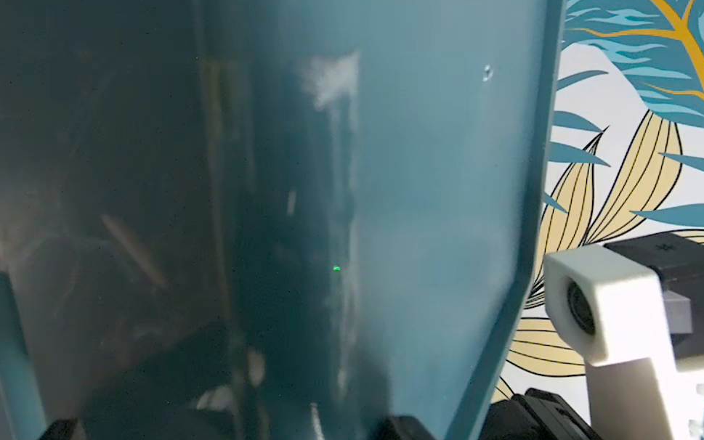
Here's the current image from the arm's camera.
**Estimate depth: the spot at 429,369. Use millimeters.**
113 mm

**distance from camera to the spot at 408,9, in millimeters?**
69 mm

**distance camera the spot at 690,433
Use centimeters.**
22 cm

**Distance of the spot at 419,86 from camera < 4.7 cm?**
Nope

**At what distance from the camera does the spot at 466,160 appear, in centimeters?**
11 cm

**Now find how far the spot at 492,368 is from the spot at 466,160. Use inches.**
4 in

